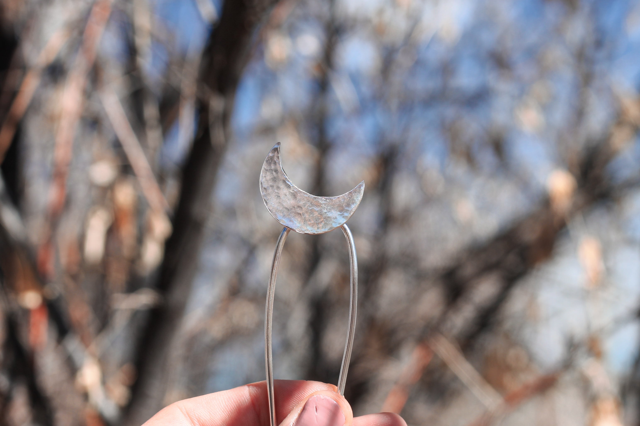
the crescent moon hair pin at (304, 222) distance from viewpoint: 0.164 m
